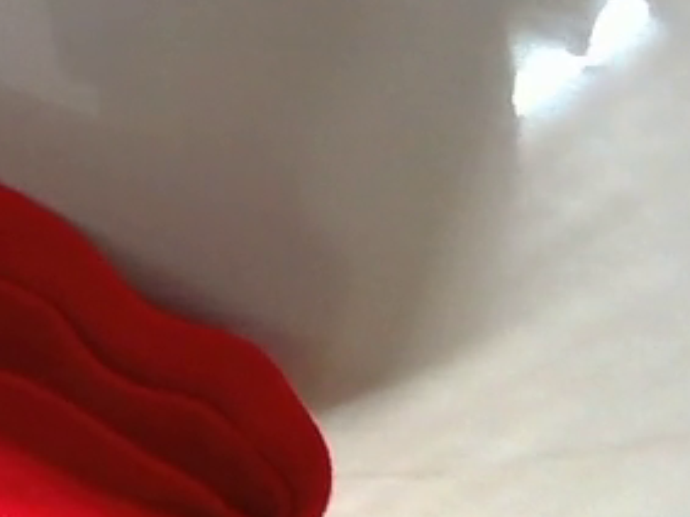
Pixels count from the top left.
**Question:** Report the depth value at the surface at column 649, row 128.
(A) 76 mm (B) 144 mm (C) 41 mm
**Answer:** A

**Question:** Tell me the distance from the camera to the surface at column 544, row 47.
(A) 72 mm (B) 46 mm
**Answer:** A

**Question:** Could you tell me how far apart the surface at column 257, row 462 and the surface at column 649, row 128 really are?
(A) 46 mm (B) 25 mm
**Answer:** A

**Question:** Estimate the distance between the camera and the surface at column 366, row 274.
(A) 86 mm (B) 49 mm (C) 16 mm (D) 28 mm
**Answer:** A

**Question:** In this picture, how far from the camera is the surface at column 35, row 67?
(A) 71 mm (B) 35 mm
**Answer:** A

**Question:** the depth at the surface at column 522, row 145?
(A) 77 mm (B) 151 mm
**Answer:** A

**Question:** How far away does the surface at column 15, row 118 sit from the point where this was shot?
(A) 49 mm (B) 74 mm
**Answer:** B

**Question:** Give the depth of the surface at column 257, row 462 relative to the camera.
(A) 92 mm (B) 24 mm (C) 47 mm (D) 12 mm
**Answer:** A

